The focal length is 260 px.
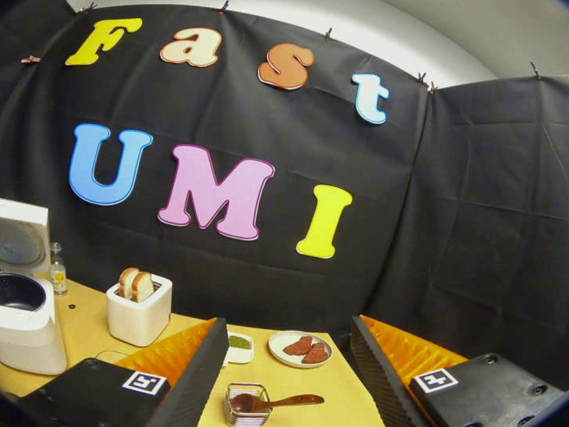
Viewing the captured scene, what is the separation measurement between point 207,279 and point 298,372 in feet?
1.565

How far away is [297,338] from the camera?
713mm

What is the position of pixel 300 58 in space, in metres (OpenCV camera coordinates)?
(0.063, -0.731, 0.872)

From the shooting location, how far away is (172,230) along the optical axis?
2.641 ft

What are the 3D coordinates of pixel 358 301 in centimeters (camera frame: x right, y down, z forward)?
(32.6, 44.1, 103.3)

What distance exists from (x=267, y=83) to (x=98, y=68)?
0.686 m

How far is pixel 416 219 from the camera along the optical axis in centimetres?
103.9

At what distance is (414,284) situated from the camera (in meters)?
0.937

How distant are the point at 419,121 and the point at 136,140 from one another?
50.22 inches

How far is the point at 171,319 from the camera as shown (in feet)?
2.237

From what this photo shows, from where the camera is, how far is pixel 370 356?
0.097 metres

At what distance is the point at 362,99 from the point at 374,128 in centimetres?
15.8

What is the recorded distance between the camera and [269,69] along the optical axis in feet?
2.757

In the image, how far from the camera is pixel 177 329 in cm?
63.7

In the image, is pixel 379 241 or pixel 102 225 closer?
pixel 102 225

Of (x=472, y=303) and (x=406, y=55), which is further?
(x=406, y=55)

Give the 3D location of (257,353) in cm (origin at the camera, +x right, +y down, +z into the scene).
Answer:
(-7.6, 44.5, 61.3)

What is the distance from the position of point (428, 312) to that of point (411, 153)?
81.6 cm

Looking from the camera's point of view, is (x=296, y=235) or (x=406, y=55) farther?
(x=406, y=55)

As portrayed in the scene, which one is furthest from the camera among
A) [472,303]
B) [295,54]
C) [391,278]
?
[391,278]

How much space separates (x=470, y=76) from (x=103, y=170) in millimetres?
2358

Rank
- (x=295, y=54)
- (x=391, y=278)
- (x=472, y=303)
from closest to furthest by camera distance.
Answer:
(x=472, y=303)
(x=295, y=54)
(x=391, y=278)

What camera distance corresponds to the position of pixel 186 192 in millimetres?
806
